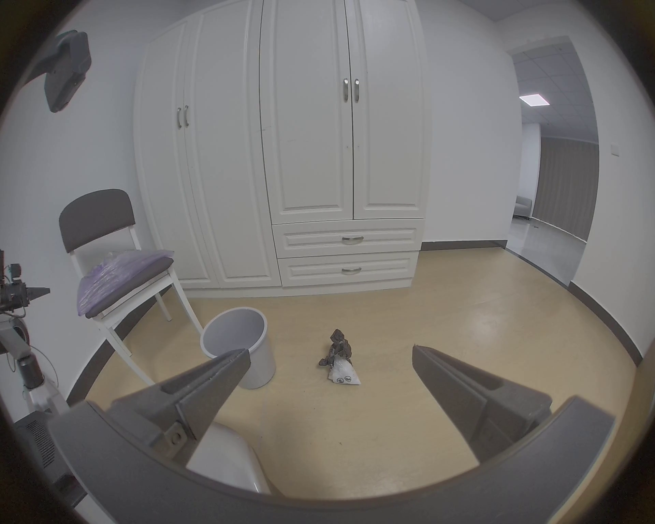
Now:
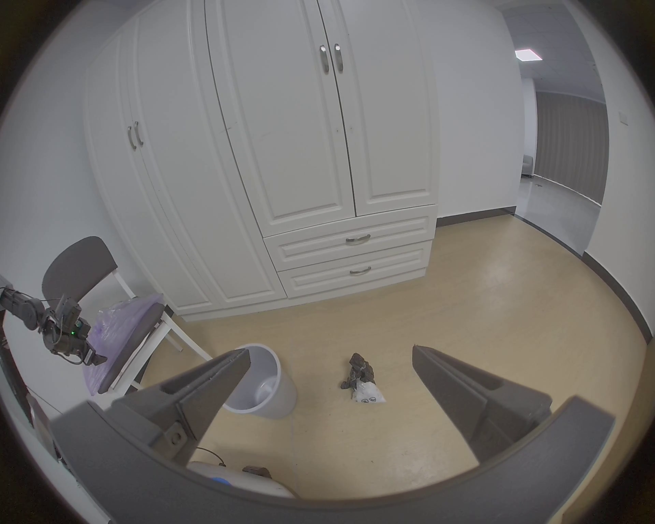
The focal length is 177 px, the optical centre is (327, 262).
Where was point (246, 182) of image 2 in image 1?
[268, 175]
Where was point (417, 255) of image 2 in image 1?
[404, 263]
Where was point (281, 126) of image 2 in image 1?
[304, 136]
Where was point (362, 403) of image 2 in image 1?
[337, 383]
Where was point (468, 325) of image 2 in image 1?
[447, 330]
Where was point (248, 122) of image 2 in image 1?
[279, 128]
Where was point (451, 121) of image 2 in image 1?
[450, 156]
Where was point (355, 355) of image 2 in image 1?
[336, 331]
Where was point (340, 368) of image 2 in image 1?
[321, 351]
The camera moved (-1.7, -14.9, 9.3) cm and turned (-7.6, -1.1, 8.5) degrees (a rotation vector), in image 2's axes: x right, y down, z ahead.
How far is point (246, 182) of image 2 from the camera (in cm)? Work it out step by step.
In image 1: (268, 175)
Lens distortion: too large to triangulate
Depth ≈ 58.4 cm
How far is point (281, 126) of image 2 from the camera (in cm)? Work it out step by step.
In image 1: (304, 136)
Lens distortion: too large to triangulate
Depth ≈ 49.5 cm
